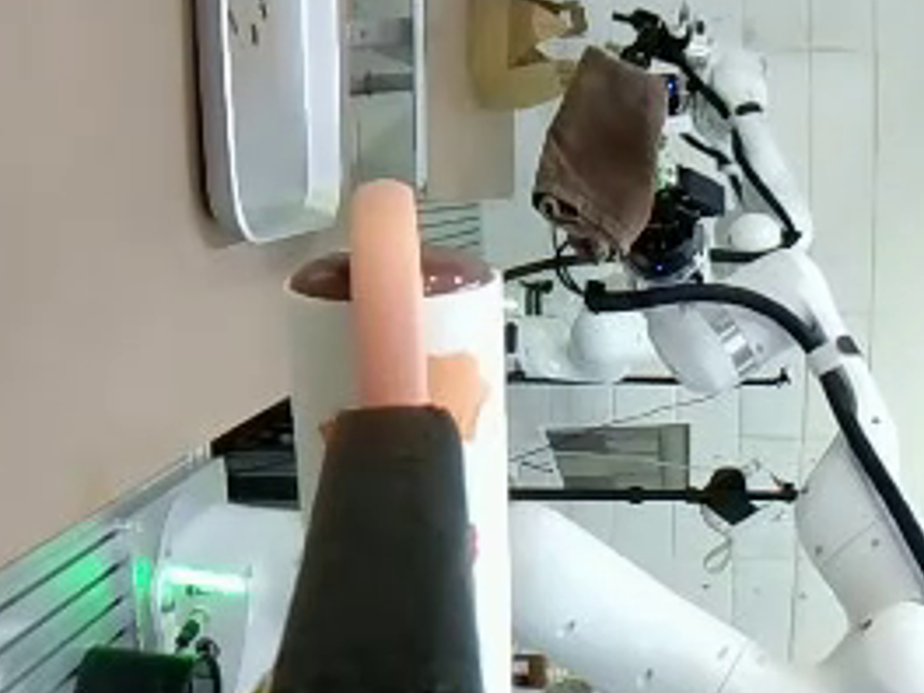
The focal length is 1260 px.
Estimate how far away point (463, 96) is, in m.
2.43
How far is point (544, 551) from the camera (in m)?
1.07
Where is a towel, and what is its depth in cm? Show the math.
Position in the image: (593, 176)
Edge pixels: (546, 139), (657, 171)
Apparent size = √((657 - 546)² + (171 - 139)²) = 116 px
Physical size ≈ 9.3 cm
Depth = focal length · physical size / apparent size = 1260 · 9.3 / 116 = 101.0 cm
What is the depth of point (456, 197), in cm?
243.9
